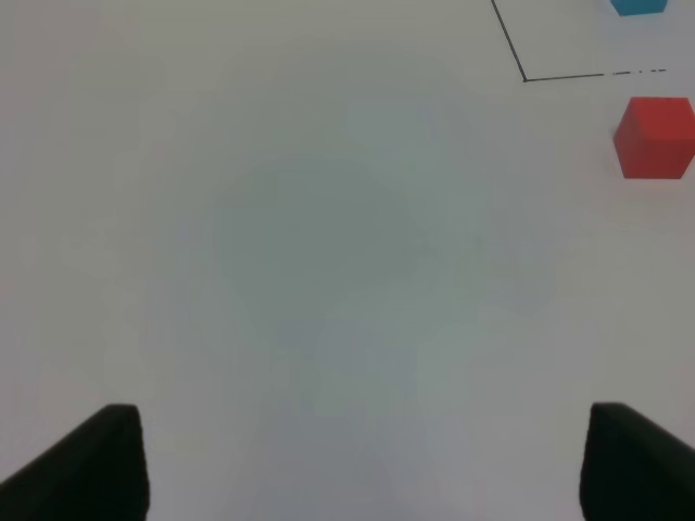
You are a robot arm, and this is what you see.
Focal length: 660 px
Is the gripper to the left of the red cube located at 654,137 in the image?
yep
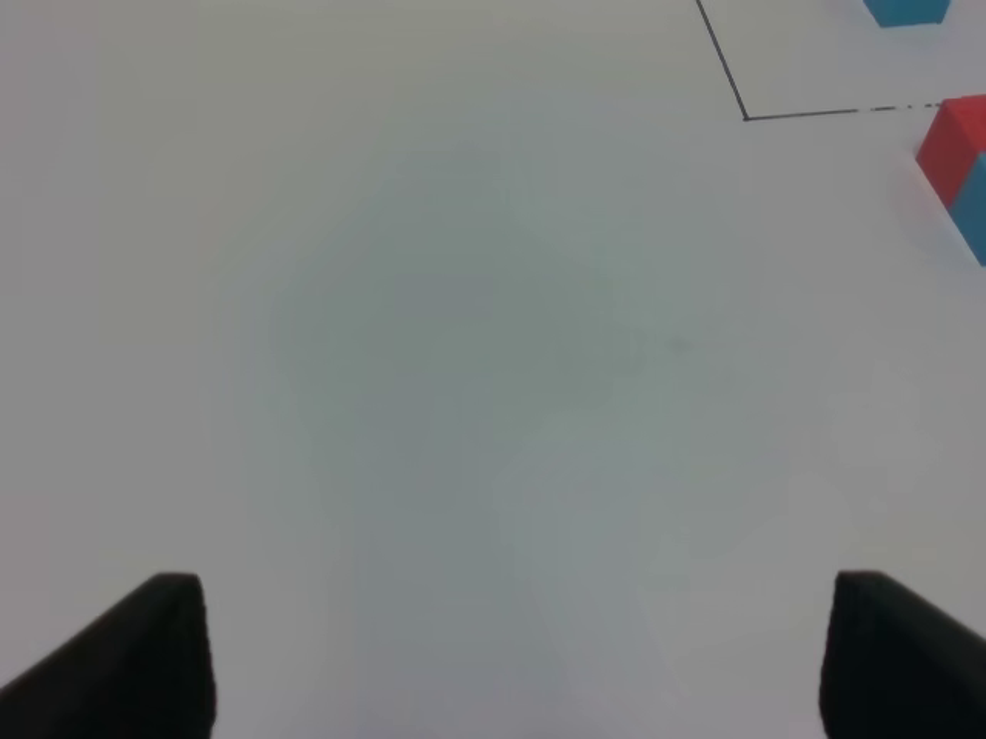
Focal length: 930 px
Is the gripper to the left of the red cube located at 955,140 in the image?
yep
